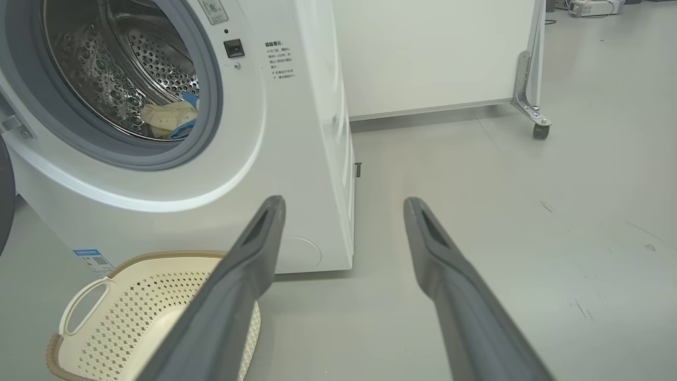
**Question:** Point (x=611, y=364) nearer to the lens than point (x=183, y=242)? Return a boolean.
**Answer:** True

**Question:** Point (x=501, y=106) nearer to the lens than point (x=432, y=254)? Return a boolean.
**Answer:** False

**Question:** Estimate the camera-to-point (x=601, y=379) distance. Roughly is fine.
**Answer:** 40 centimetres

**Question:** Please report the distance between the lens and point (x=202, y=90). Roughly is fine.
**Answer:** 37 centimetres

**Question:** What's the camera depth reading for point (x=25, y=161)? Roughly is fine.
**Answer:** 43 centimetres

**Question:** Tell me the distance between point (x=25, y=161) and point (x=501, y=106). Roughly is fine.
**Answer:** 124 centimetres

